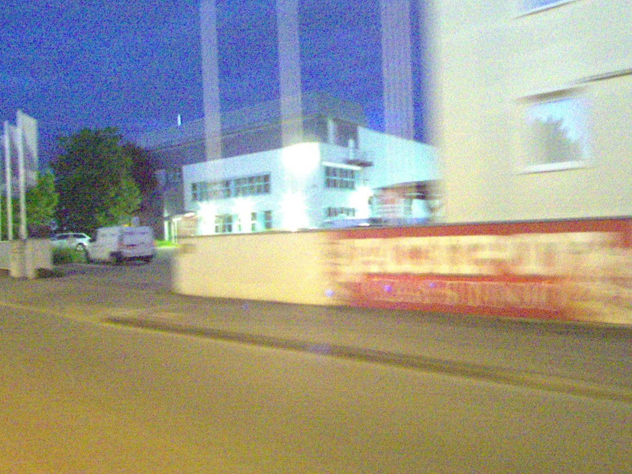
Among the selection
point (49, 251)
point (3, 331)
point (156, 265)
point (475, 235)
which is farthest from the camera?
point (156, 265)

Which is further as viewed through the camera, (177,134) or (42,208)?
(177,134)

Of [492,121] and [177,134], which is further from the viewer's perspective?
[177,134]

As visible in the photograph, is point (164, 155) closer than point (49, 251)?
No

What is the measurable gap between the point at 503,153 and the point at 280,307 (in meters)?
5.39

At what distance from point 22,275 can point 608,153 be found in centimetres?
2076

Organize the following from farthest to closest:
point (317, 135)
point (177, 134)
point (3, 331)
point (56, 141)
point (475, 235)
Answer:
point (177, 134) > point (56, 141) > point (317, 135) > point (3, 331) > point (475, 235)

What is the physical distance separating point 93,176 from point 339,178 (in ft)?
74.7

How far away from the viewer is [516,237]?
790cm

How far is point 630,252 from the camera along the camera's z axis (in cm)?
704

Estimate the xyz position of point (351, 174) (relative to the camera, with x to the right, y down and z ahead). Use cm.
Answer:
(339, -585, 5071)

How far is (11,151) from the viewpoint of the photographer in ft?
80.2

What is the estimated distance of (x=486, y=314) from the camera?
8180 mm

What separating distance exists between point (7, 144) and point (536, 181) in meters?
23.6

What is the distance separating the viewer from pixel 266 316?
32.2ft

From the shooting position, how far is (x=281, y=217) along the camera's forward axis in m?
47.9

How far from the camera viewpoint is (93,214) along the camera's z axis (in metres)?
47.1

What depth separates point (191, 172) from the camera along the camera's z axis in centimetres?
5566

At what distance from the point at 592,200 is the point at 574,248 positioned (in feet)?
8.34

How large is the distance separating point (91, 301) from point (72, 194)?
38157 mm

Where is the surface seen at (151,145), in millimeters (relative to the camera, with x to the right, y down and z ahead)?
(-18958, -10278, 59869)

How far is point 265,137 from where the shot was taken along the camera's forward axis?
1934 inches

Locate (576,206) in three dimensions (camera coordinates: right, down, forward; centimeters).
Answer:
(472, -54, 963)
